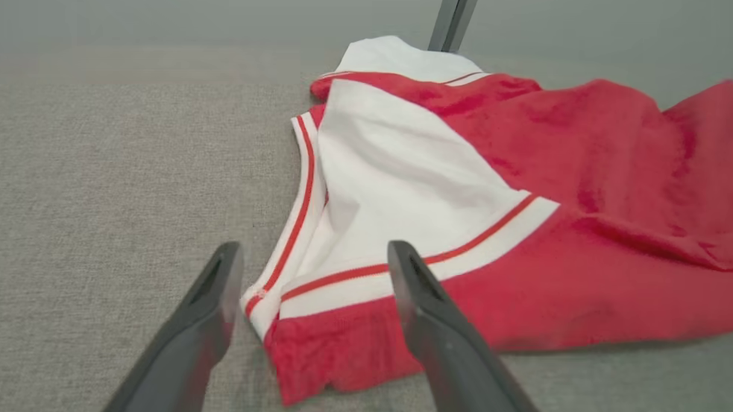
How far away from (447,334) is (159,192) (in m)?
0.181

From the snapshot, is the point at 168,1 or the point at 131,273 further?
the point at 168,1

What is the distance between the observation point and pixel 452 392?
0.068 m

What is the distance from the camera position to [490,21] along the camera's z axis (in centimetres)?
67.3

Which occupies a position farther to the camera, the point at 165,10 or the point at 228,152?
the point at 165,10

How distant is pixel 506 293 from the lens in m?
0.163

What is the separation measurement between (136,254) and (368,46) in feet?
0.919

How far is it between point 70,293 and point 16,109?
18.2cm

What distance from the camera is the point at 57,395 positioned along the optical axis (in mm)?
126

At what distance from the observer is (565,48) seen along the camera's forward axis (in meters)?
0.744

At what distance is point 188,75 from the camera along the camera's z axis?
0.290m

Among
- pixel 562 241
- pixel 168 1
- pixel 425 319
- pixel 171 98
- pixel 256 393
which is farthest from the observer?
pixel 168 1

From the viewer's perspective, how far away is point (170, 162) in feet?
0.693

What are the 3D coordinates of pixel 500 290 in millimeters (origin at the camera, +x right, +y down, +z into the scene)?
(56, 35, 163)

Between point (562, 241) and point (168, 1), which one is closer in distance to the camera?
point (562, 241)

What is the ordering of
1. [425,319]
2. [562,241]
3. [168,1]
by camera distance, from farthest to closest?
[168,1] > [562,241] > [425,319]

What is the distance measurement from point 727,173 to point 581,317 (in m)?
0.194

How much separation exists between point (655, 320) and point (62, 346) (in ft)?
0.847

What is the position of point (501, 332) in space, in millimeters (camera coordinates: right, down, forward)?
(54, 51, 155)

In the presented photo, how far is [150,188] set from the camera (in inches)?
7.70

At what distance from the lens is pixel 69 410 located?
124mm

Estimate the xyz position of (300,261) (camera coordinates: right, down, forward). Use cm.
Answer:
(-3.1, 2.6, 16.8)

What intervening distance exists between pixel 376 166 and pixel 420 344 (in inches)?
4.81
